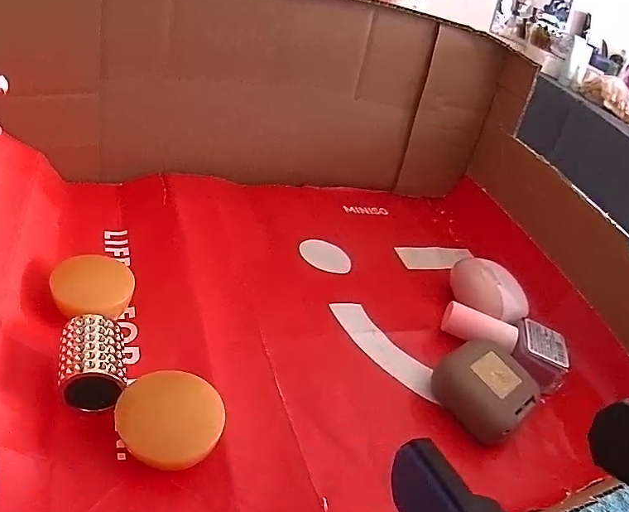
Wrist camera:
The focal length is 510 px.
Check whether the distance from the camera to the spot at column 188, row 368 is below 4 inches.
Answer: no
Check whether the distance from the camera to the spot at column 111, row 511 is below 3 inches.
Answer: no
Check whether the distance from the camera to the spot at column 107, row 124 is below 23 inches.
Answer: yes
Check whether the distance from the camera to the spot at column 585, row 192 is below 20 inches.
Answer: no
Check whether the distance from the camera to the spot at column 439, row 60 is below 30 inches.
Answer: yes
